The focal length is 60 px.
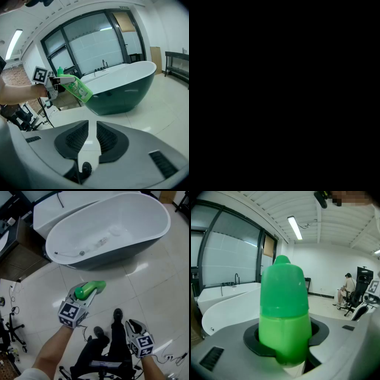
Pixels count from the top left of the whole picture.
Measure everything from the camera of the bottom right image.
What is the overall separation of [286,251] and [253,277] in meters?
2.137

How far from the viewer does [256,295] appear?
89.7 centimetres

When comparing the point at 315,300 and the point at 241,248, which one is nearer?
the point at 241,248

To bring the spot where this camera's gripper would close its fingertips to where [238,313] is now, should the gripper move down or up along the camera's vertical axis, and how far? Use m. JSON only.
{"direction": "down", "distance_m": 0.322}

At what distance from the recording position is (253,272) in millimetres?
1643

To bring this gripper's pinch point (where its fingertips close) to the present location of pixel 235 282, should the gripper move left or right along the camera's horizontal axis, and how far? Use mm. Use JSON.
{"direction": "left", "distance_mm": 1241}

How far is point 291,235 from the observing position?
2088mm

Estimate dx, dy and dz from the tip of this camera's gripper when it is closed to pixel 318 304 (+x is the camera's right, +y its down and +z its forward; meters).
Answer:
(1.098, 0.596, 1.571)

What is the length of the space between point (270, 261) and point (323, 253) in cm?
250.2

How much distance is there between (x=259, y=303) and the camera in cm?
93.5

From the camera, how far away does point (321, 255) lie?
7.196ft

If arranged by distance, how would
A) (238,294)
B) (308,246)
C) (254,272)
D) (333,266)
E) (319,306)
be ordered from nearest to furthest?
(238,294)
(319,306)
(254,272)
(333,266)
(308,246)

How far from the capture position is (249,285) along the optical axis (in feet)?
4.446

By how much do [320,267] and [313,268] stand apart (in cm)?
39.3

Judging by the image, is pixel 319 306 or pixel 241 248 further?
pixel 319 306

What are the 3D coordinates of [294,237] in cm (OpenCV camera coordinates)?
(45.7, -241.5, 227.1)

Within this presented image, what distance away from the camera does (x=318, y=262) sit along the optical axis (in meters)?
2.306

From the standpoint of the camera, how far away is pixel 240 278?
1.291 meters

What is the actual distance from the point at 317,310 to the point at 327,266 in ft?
6.849

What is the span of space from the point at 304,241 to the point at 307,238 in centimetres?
29.8

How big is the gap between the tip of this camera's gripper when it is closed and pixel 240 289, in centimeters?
139.6

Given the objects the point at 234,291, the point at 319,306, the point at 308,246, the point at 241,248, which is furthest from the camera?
the point at 308,246

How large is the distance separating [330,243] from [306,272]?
189.7cm

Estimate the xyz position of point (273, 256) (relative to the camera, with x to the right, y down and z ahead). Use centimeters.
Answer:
(-52.3, -130.6, 230.8)

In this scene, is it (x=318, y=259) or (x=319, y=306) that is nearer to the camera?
(x=319, y=306)

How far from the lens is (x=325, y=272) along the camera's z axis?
2252mm

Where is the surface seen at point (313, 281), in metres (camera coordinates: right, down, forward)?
(1.349, -0.207, 2.566)
